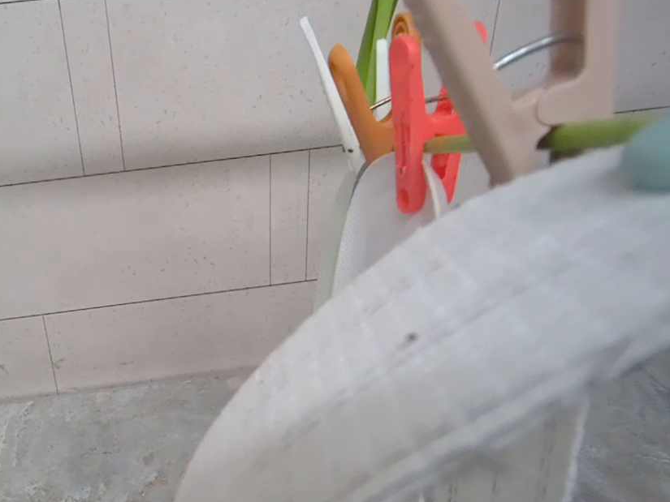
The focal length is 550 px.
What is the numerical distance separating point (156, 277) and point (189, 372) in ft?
0.347

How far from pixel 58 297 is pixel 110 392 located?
10.1 centimetres

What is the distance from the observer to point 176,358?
54.0 centimetres

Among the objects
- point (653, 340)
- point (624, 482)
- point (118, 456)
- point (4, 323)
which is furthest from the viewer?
point (4, 323)

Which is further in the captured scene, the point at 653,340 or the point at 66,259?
the point at 66,259

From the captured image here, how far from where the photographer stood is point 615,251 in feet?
0.225

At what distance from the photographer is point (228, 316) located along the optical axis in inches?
21.60

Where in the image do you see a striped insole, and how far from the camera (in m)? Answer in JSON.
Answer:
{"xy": [465, 359], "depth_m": 0.065}

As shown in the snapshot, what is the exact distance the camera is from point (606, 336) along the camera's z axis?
6.3cm

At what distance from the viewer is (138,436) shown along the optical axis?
16.67 inches

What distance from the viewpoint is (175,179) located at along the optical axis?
495 millimetres

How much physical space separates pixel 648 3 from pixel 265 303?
0.405 metres

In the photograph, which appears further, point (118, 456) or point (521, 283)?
point (118, 456)

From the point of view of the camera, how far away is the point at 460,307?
7.0 cm

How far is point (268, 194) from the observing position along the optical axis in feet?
1.741

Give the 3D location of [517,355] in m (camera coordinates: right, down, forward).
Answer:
(0.018, 0.011, 0.064)

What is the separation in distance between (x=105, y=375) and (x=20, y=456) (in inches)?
5.47

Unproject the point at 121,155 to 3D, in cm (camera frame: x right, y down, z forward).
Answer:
(-19.0, -8.1, 47.1)
